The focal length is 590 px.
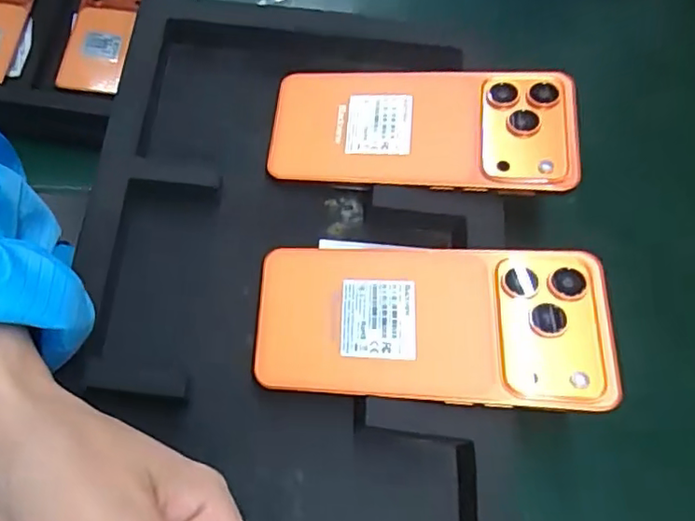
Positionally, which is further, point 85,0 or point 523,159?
point 85,0

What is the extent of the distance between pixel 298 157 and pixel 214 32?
10.5 cm

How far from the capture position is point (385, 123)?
1.131ft

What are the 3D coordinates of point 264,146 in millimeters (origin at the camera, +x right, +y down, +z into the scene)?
(-52, -68, 348)

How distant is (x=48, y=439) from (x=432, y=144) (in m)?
0.249

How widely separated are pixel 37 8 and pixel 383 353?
564 millimetres

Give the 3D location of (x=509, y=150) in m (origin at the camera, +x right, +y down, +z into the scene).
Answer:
(0.082, -0.059, 0.335)

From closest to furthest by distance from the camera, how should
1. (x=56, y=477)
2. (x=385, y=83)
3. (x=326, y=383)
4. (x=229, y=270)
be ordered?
(x=56, y=477) < (x=326, y=383) < (x=229, y=270) < (x=385, y=83)

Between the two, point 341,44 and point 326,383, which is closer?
point 326,383

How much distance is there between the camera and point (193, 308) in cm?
31.0

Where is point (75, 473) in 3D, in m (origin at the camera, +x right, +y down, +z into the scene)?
(-0.083, 0.065, 0.167)

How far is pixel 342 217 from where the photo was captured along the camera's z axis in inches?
13.65

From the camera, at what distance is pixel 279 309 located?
12.22 inches

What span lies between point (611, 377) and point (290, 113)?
212 millimetres

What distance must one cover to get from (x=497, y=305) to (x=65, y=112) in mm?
460

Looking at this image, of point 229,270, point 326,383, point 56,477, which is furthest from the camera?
point 229,270

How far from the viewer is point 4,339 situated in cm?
19.6

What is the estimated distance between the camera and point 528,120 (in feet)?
1.114

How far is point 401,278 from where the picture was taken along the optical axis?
0.313 meters

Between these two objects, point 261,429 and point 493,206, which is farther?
point 493,206

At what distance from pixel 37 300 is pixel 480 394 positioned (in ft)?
0.652

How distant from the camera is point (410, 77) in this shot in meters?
0.359

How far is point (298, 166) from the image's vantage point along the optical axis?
0.337 m
